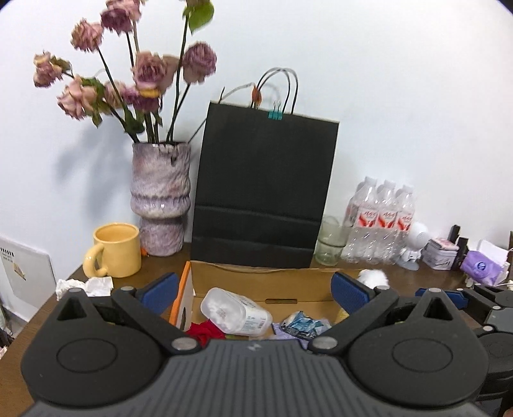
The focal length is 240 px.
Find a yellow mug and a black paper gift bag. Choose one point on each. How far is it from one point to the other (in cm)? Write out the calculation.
Yellow mug: pixel (116, 249), depth ≈ 37.8 cm
Black paper gift bag: pixel (264, 174), depth ≈ 45.6 cm
Gap across the image ≈ 30.3 cm
Depth gap = 45.6 − 37.8 = 7.8 cm
Total distance = √(gap across the image² + depth gap²) = √(30.3² + 7.8²) = 31.3 cm
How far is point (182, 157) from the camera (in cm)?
45.3
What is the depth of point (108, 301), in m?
0.082
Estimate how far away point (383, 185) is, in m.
0.563
